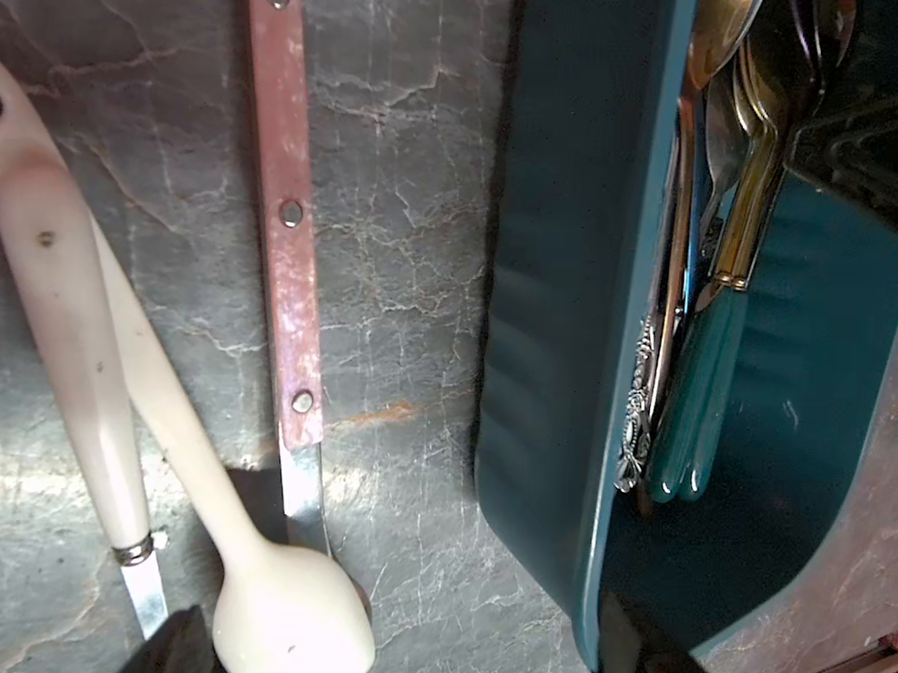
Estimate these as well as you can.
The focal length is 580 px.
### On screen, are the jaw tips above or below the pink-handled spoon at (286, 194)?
Below

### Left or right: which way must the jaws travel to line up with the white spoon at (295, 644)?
Left

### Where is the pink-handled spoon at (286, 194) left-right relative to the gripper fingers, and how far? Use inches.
Left by 1.1 in

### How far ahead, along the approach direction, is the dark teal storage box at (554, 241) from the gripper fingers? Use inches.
Around 3.2 in

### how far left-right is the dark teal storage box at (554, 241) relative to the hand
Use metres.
Right by 0.039 m

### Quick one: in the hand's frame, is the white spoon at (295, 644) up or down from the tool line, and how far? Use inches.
Down by 2.1 in

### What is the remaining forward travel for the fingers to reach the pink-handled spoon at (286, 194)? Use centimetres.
Around 7.3 cm

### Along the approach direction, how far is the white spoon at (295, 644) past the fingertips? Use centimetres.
Around 3.6 cm

